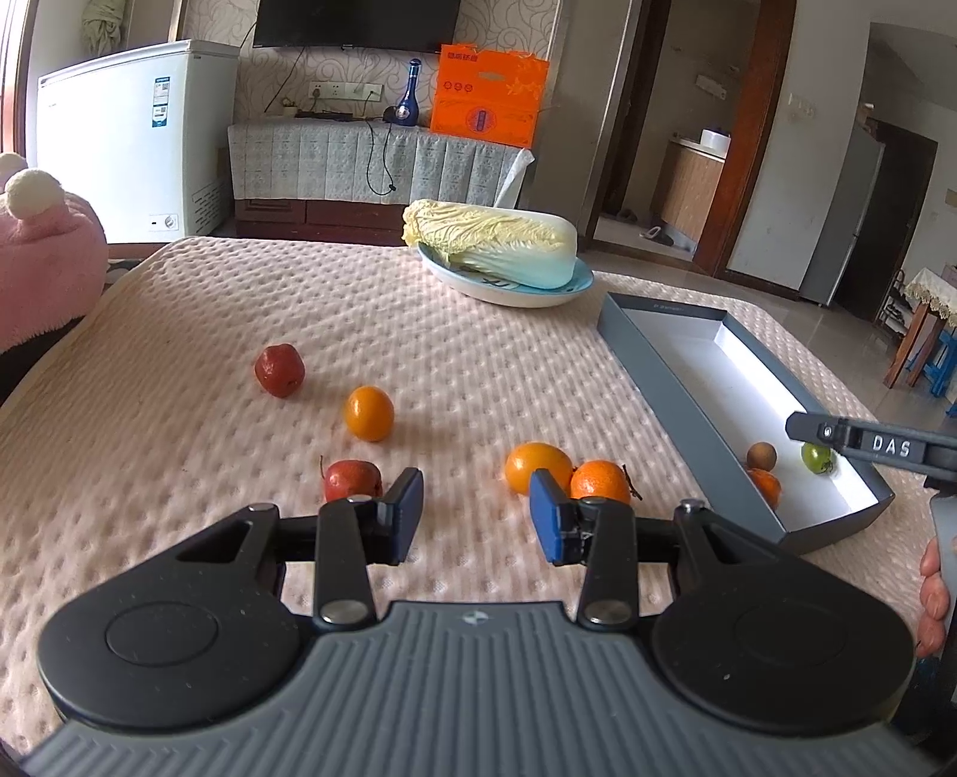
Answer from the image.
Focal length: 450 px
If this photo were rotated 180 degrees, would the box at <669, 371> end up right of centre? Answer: no
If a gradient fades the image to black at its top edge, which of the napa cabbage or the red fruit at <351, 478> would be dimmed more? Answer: the napa cabbage
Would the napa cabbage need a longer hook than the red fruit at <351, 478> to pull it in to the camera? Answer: yes
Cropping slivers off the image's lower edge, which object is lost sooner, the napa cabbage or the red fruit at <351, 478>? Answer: the red fruit
